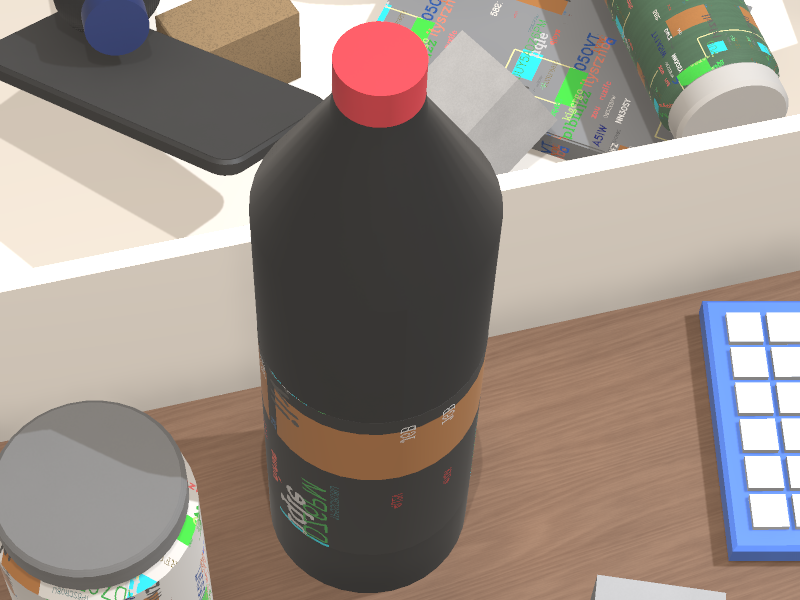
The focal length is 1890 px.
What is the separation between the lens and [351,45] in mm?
589

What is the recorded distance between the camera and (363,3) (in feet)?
3.290

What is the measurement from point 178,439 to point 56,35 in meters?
0.206

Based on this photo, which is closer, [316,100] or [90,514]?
[90,514]

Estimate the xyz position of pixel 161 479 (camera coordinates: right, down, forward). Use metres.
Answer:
(-0.087, 0.066, 0.692)

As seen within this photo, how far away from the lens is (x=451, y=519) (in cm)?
80.4

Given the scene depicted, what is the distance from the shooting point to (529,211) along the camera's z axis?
2.672 feet

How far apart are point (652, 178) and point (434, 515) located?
0.175 meters

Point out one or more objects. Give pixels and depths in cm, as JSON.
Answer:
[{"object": "jar", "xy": [100, 509], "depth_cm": 68.5}, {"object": "phone", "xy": [158, 94], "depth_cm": 86.6}]

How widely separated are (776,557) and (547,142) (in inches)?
9.48

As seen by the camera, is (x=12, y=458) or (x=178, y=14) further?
(x=178, y=14)

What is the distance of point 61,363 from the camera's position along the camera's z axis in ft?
2.685

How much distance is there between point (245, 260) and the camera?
2.588 ft

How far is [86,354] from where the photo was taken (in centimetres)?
81.8

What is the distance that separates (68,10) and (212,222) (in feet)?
0.405

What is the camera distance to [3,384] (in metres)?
0.820

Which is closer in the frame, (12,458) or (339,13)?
(12,458)

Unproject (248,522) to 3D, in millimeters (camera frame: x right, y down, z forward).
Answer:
(-68, 99, 842)
